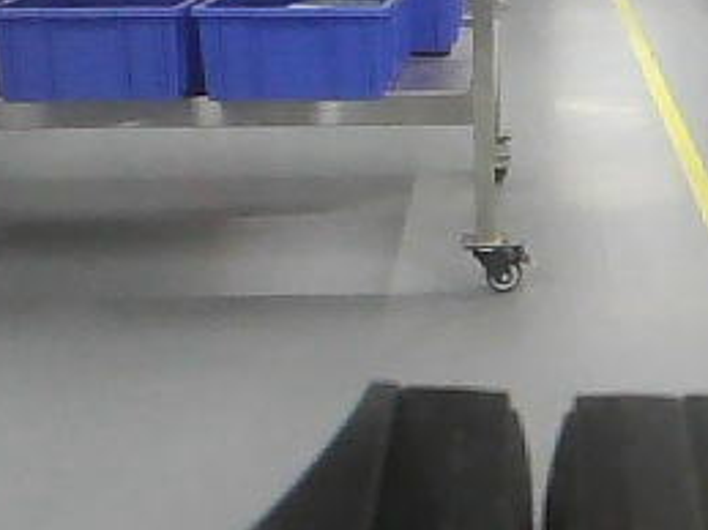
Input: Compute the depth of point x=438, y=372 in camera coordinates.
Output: 218.8 centimetres
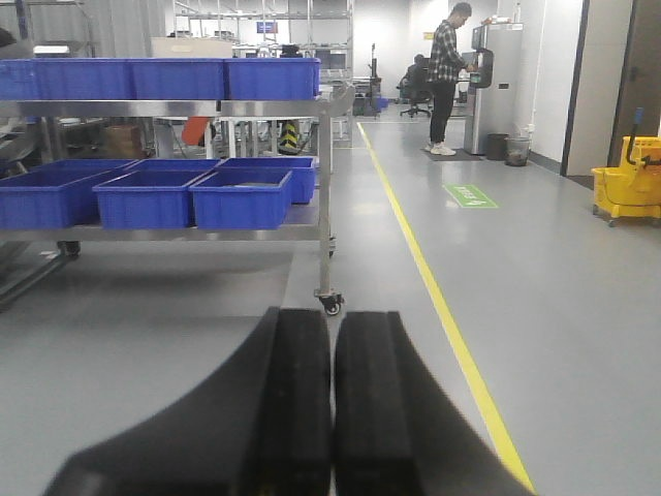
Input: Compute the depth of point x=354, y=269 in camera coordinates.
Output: 253.4 centimetres
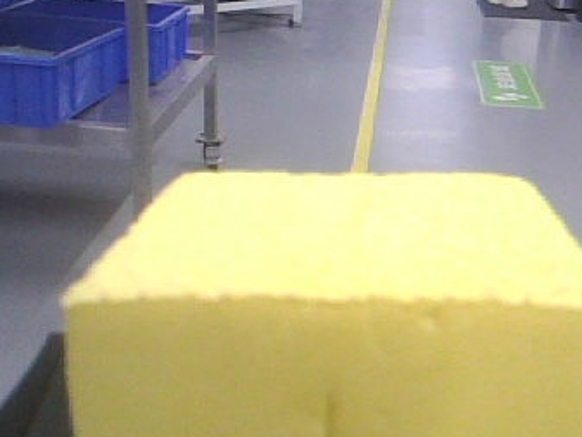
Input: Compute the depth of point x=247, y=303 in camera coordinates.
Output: 7.3 centimetres
